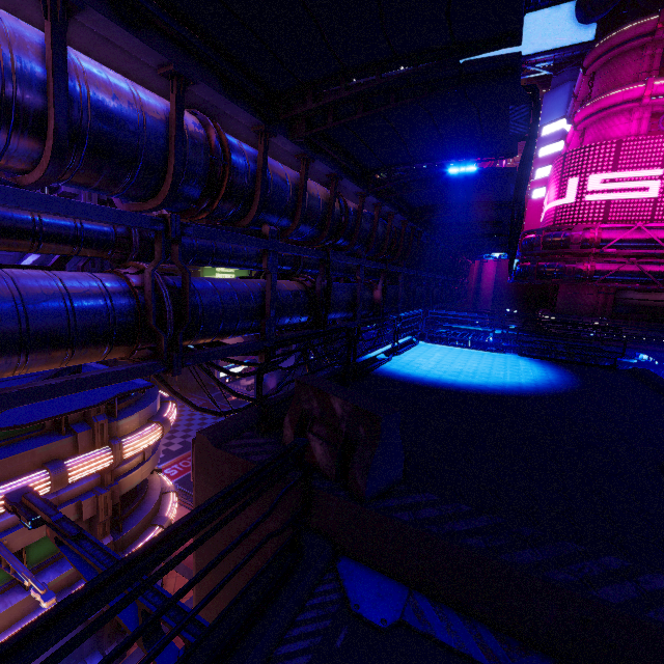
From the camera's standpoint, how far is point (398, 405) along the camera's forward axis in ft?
19.7

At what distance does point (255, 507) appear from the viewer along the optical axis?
12.9 ft

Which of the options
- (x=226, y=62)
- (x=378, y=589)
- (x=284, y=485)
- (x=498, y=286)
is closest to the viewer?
(x=378, y=589)

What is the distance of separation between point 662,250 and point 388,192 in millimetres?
26122

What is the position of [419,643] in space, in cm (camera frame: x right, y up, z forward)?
(70, -248, 264)

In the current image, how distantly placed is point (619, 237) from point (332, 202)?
27.9 m

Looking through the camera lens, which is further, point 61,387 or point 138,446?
point 138,446

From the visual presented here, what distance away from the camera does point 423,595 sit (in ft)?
9.94

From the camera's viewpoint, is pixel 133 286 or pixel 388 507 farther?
pixel 133 286

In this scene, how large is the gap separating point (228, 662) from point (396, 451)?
2.12m

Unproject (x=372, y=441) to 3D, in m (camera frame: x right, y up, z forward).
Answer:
(0.41, -1.10, 3.33)

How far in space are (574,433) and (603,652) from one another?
3.50 m

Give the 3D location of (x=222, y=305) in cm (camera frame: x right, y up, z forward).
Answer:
(-216, 52, 654)

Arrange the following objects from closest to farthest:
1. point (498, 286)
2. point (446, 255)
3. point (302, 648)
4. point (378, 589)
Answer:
point (302, 648)
point (378, 589)
point (446, 255)
point (498, 286)

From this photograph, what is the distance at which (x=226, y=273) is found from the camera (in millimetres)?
37938

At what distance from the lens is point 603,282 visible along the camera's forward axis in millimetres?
28656

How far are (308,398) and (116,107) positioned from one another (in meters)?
4.57

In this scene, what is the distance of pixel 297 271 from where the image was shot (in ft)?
32.6

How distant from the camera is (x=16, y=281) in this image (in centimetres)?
398

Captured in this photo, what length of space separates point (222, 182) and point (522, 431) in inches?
263

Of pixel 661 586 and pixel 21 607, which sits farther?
pixel 21 607

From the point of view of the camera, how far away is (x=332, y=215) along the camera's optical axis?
941 cm

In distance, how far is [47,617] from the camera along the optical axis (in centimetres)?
132
